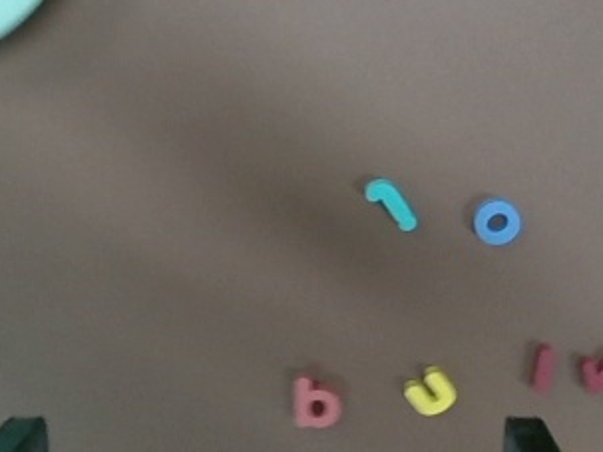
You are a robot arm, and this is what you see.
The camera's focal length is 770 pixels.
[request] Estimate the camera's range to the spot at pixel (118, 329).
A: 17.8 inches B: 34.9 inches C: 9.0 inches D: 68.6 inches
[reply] A
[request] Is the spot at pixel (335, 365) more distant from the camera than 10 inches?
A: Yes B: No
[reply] A
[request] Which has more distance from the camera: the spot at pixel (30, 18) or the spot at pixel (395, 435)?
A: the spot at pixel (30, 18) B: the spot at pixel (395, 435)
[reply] B
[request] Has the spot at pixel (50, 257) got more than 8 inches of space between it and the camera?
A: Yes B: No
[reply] A
